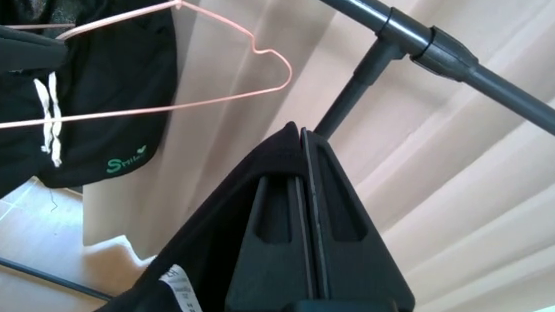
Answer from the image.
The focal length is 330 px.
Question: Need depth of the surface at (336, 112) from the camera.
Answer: 32.2 cm

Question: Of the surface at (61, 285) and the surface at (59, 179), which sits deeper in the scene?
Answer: the surface at (61, 285)

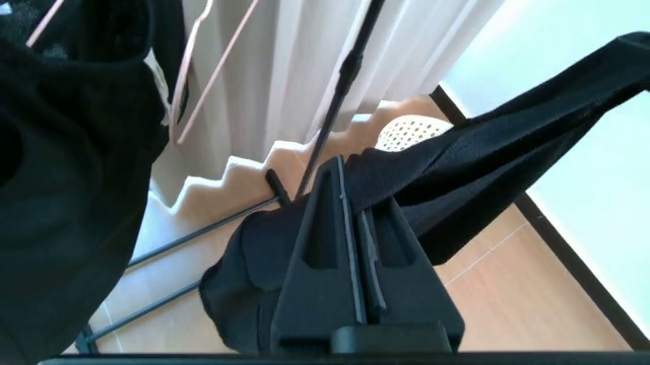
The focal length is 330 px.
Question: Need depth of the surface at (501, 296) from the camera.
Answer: 134.7 cm

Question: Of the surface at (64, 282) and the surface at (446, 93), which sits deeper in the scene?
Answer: the surface at (446, 93)

